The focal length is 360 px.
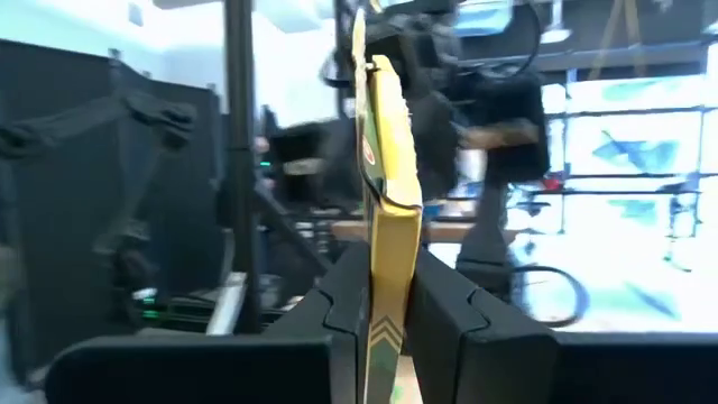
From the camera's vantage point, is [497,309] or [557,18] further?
[557,18]

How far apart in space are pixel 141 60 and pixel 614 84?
421.5 cm

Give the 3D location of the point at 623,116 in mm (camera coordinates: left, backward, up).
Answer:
(-2447, -3309, 766)

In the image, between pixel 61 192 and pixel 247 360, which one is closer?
pixel 247 360

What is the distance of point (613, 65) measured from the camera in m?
3.260

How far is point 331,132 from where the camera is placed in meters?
0.228

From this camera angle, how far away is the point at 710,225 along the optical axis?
10.616ft

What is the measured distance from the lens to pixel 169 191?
290.9cm

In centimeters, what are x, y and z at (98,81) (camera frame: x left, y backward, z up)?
(140.5, -197.1, 64.6)

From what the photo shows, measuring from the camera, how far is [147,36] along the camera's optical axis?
10.427ft

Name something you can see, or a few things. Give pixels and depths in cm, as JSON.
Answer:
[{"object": "slim yellow-orange crayon box", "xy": [387, 168], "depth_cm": 8.9}]

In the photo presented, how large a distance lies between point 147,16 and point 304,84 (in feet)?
5.037

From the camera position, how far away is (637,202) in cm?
336.4

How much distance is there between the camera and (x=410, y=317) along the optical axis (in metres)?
0.093

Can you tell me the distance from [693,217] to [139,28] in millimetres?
5193

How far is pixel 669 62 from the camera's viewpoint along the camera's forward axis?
3.184 meters

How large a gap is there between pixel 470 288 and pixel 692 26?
14.649 ft

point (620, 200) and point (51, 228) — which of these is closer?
point (51, 228)
